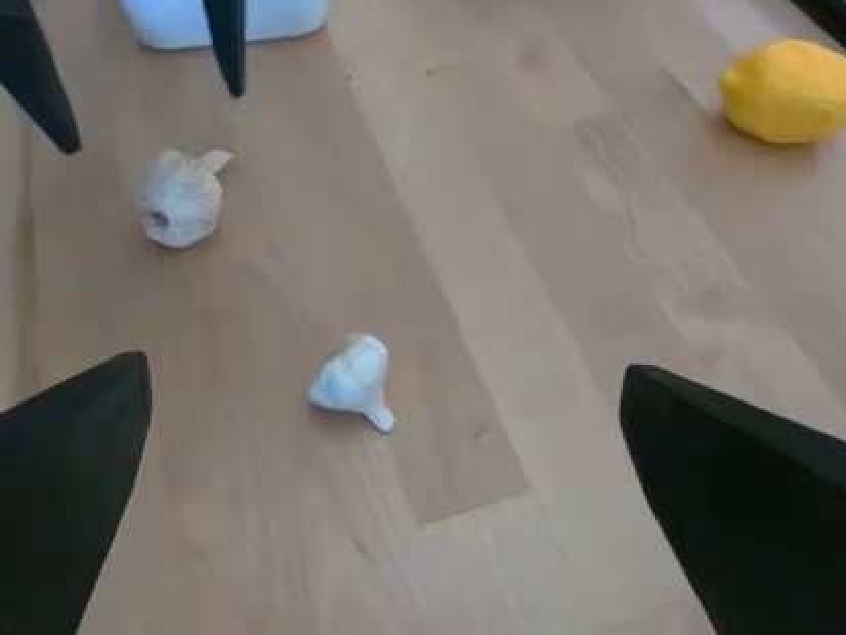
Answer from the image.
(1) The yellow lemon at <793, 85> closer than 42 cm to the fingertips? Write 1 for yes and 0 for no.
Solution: 1
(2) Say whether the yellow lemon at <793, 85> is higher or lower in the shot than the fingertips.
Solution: higher
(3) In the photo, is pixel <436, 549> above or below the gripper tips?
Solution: below
